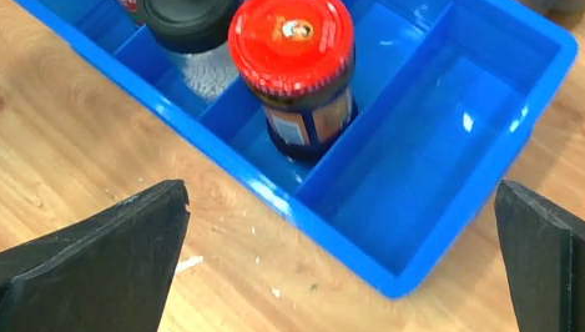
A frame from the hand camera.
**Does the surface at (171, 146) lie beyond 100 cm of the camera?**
No.

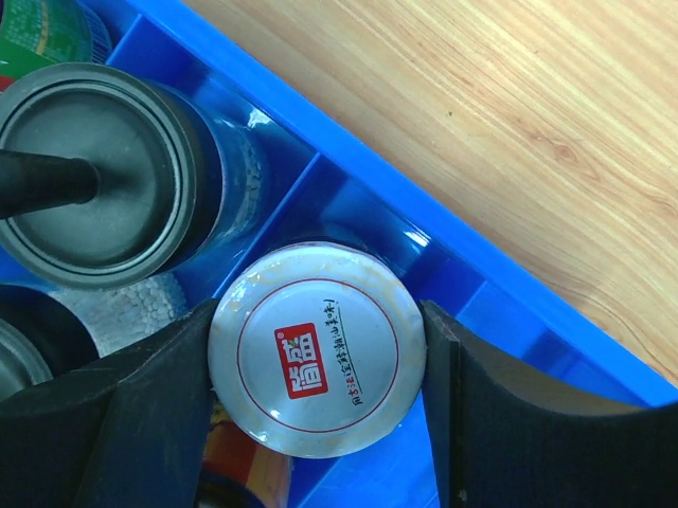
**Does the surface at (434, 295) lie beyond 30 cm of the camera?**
No.

